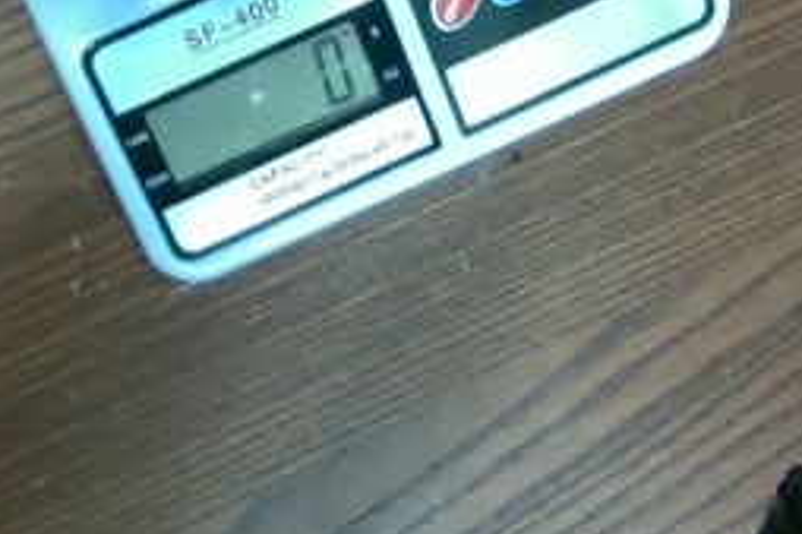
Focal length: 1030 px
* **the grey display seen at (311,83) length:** 0.05 m
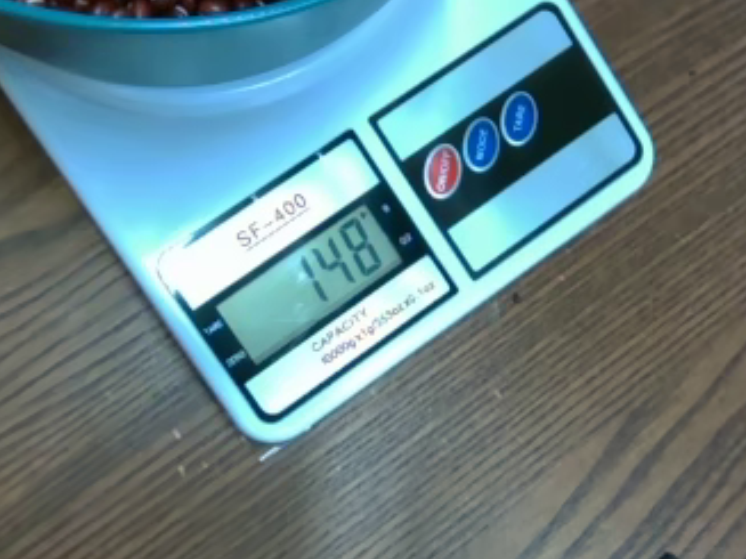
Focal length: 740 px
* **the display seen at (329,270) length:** 0.05 m
